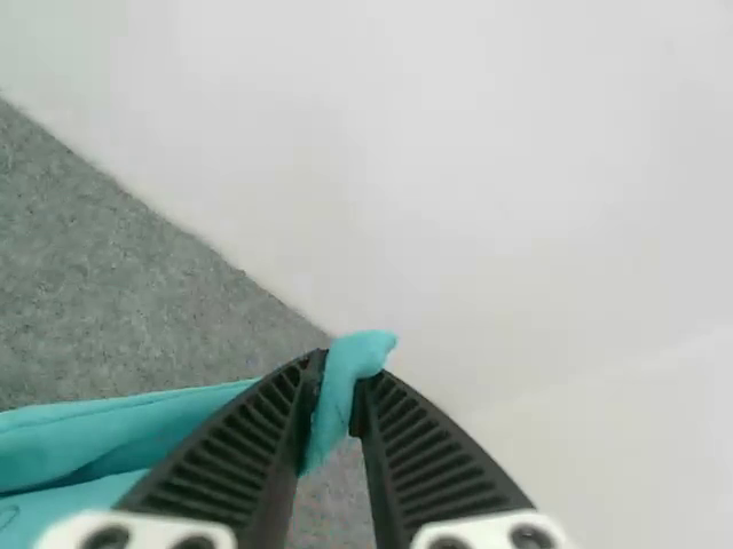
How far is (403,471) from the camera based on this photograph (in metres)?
0.091

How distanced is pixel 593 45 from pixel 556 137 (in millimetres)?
72

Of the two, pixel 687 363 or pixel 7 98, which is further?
pixel 687 363

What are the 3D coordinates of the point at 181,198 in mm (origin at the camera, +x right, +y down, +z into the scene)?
(-182, -71, 482)

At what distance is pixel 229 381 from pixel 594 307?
37.4 cm

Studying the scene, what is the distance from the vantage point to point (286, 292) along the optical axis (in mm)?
548

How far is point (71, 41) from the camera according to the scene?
38.7cm

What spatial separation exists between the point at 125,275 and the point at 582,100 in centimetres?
38.4

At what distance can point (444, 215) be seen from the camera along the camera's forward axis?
0.475 meters

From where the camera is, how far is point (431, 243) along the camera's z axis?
50.0 cm

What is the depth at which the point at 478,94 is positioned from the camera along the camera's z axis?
393mm

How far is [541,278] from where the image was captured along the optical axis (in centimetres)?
52.1

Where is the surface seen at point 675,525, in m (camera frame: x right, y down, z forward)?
(0.313, 0.264, 0.542)

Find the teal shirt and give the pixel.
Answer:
(345, 352)

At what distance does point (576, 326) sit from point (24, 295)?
51.1 cm

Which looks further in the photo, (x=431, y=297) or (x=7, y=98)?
(x=431, y=297)

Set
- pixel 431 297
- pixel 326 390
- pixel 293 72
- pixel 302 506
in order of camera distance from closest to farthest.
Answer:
pixel 326 390 < pixel 293 72 < pixel 302 506 < pixel 431 297

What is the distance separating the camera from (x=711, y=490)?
0.529 metres
